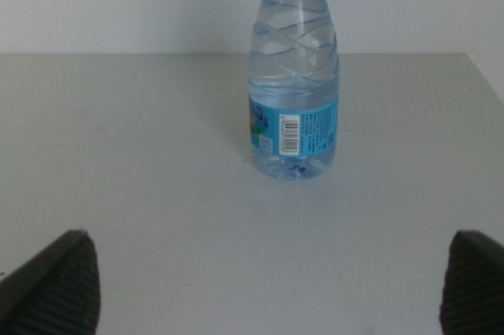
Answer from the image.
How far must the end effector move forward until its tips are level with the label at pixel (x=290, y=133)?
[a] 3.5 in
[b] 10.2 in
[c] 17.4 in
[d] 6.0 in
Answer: [b]
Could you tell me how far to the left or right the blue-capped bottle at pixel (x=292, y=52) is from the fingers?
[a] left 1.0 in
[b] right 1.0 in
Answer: [b]
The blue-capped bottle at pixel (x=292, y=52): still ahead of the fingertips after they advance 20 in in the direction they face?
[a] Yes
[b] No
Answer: [b]
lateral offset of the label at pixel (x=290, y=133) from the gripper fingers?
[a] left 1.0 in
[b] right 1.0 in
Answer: [b]
